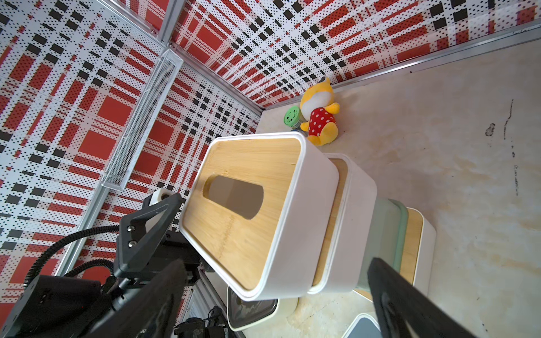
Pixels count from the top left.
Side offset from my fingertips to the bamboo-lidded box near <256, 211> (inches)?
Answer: left 0.6
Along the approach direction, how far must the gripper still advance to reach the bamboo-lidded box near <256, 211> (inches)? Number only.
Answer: 2.7
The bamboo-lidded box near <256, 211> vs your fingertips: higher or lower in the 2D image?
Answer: higher
